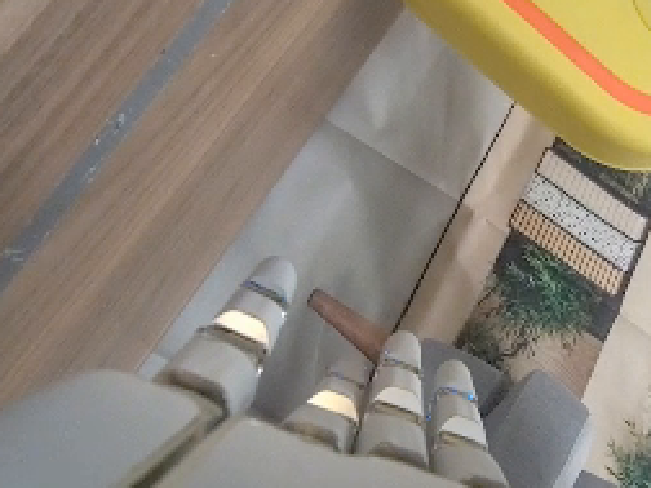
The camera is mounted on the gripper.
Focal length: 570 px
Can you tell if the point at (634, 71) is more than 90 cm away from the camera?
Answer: no
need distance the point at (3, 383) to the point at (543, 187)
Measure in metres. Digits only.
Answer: 0.436
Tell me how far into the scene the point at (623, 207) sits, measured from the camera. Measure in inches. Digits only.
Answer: 21.6
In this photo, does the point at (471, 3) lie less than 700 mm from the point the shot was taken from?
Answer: yes
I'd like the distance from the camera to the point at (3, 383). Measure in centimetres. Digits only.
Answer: 33.8
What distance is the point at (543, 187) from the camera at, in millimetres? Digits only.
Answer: 545
